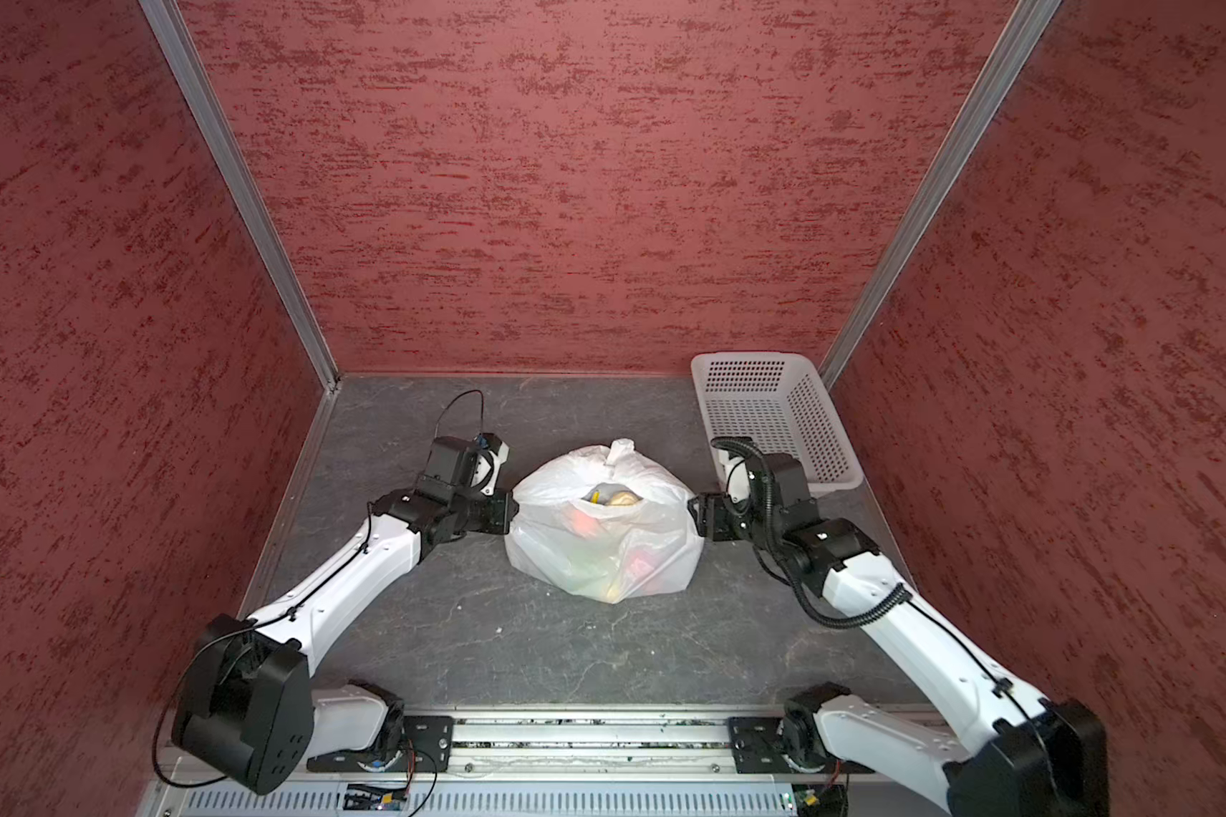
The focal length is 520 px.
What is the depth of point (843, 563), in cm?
54.5
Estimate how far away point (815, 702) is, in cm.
65.6
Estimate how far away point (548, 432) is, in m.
1.14
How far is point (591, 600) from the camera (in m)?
0.87
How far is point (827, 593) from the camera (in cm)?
56.5
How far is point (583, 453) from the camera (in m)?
0.89
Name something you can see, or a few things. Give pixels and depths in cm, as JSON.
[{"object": "white perforated plastic basket", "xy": [780, 401], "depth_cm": 118.2}, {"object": "white plastic bag", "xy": [611, 523], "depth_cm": 93.0}, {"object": "pale peach fruit", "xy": [610, 494], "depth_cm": 99.9}, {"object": "aluminium base rail", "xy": [804, 734], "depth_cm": 66.1}]
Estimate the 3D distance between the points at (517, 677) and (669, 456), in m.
0.54
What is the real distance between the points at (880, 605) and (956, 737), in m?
0.17
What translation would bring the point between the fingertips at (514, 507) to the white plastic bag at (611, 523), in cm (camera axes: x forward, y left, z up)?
7.5, -16.9, -4.0
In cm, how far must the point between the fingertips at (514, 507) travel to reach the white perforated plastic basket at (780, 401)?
69.4
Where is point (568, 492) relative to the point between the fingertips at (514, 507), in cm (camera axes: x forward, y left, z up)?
1.0, -9.0, 2.4
